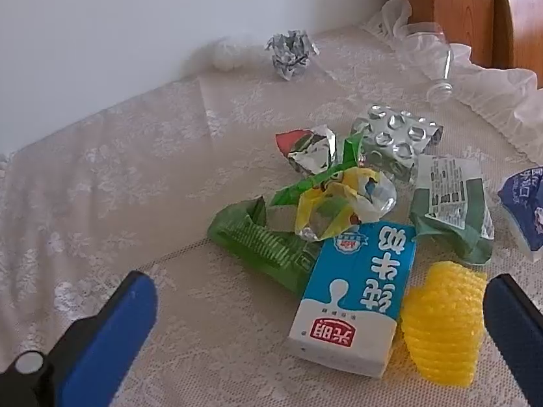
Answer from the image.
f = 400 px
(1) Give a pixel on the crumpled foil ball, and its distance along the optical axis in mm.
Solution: column 291, row 54, 483 millimeters
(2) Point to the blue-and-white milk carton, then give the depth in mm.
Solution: column 356, row 301, 246 millimeters
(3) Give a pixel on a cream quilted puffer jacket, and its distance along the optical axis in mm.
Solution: I can't spot any cream quilted puffer jacket.
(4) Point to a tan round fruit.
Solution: I'd need a view that shows the tan round fruit, and this one doesn't.
